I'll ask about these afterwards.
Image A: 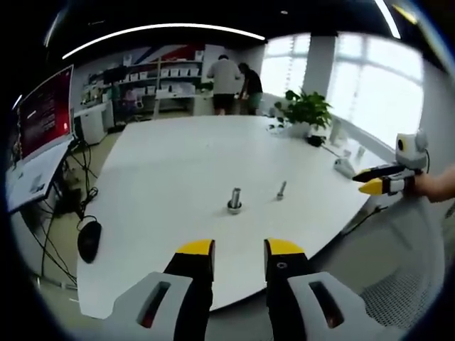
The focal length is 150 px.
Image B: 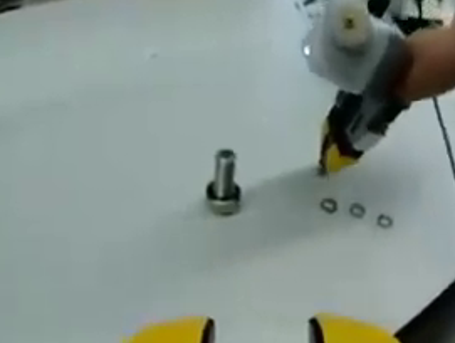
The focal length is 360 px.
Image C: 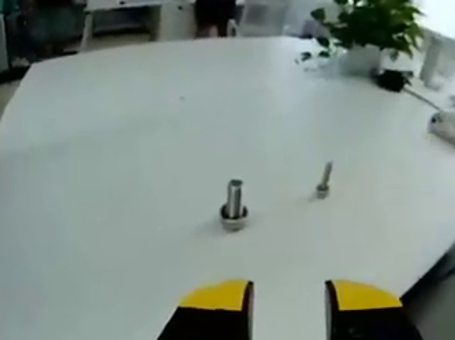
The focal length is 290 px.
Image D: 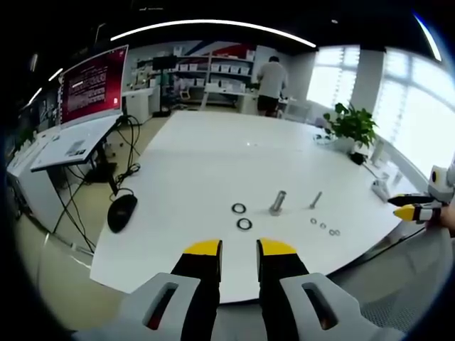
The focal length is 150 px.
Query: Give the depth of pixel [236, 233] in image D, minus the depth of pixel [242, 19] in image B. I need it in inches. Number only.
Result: -20.1
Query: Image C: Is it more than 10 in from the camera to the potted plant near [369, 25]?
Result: Yes
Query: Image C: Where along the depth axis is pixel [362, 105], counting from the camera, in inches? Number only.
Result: 27.9
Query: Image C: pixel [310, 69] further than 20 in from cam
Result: Yes
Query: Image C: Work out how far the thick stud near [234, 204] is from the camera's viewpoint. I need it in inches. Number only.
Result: 13.6
